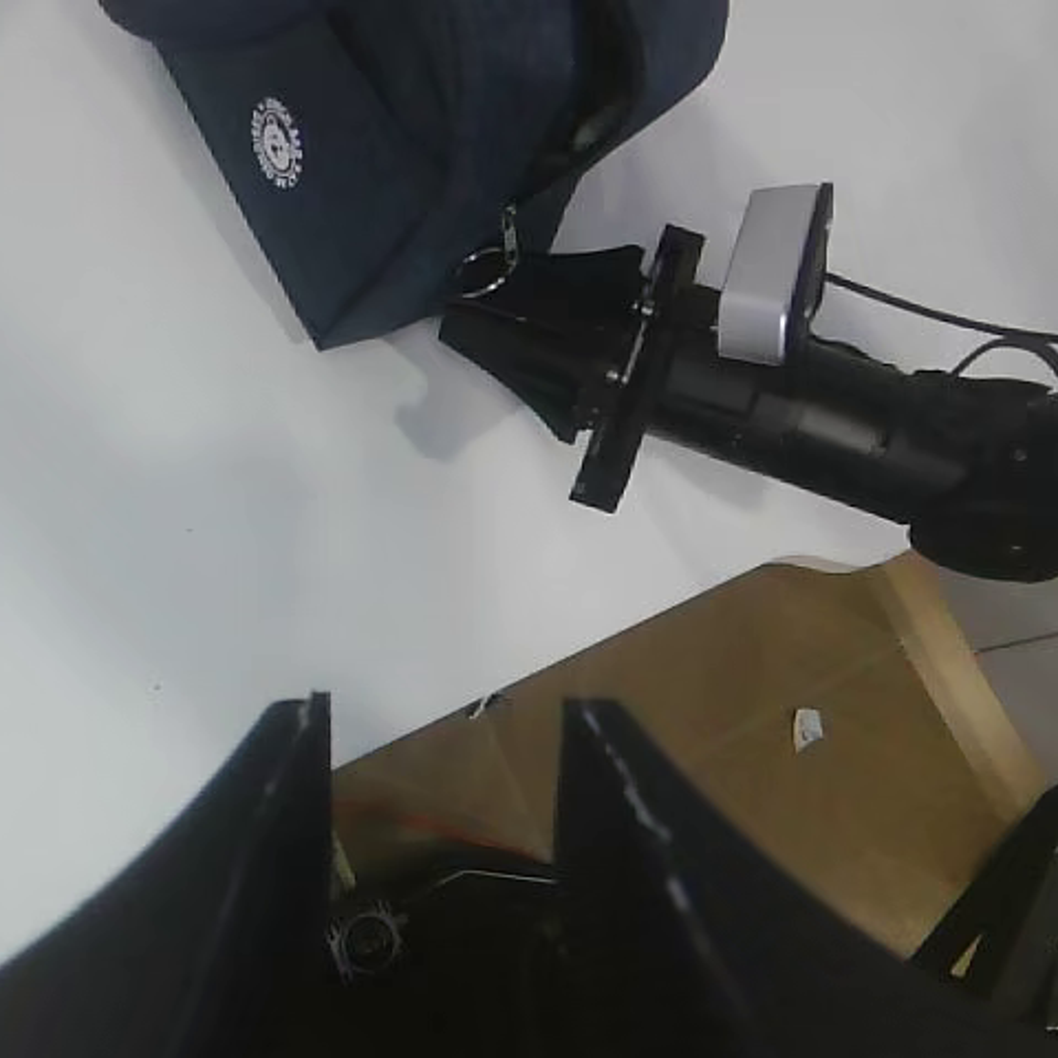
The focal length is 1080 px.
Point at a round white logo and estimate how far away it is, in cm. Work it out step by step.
Pixel: (274, 122)
Endpoints: (268, 98), (286, 188)
Span in the image = √((286 - 268)² + (188 - 98)²) = 92 px
Actual span ≈ 3.5 cm
Depth = focal length × actual span / span in the image = 1080 × 3.5 / 92 = 41.1 cm
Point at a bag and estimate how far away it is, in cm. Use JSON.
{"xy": [375, 131], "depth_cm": 37.8}
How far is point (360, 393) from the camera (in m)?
0.495
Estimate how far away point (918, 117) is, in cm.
65.7
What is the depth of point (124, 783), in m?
0.422
